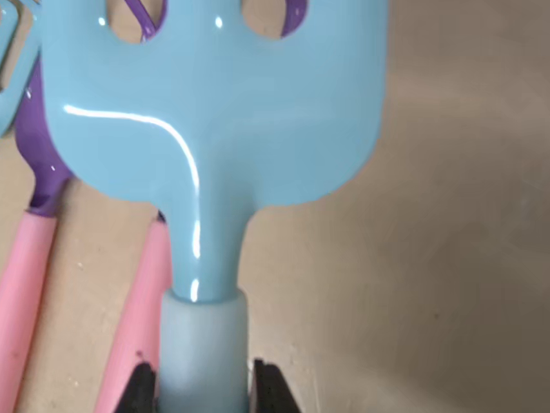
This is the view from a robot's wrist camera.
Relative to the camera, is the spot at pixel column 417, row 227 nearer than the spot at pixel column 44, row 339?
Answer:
yes
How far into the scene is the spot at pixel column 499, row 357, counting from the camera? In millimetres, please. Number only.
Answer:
165
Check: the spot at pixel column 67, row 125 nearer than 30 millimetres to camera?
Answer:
no
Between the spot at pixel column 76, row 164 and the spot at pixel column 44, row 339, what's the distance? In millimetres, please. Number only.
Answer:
168
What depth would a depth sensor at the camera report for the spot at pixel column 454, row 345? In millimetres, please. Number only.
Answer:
168
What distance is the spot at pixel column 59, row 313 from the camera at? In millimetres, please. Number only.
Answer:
212
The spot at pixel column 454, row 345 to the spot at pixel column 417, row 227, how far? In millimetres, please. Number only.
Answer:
39
